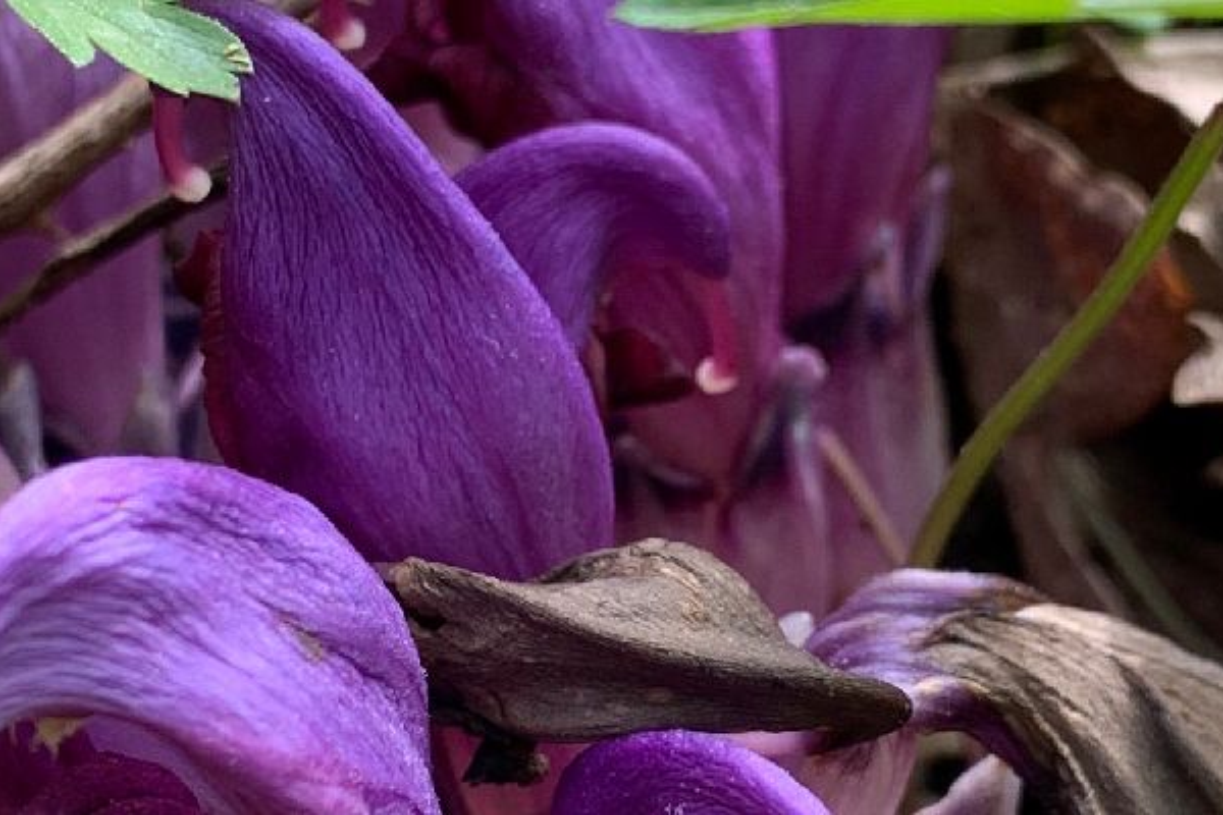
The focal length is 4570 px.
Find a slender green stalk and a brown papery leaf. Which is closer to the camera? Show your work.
Slender green stalk: at (1073, 333), depth ≈ 20.8 cm
Brown papery leaf: at (626, 650), depth ≈ 16.9 cm
Compare the depths: 16.9 < 20.8
Closer: brown papery leaf
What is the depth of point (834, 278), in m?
0.234
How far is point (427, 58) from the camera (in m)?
0.207
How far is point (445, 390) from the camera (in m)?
0.182
